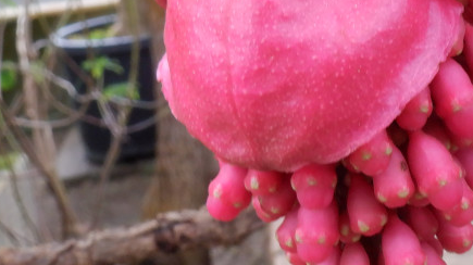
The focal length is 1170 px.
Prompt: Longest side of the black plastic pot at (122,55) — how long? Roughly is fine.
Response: My estimate is 33 cm.

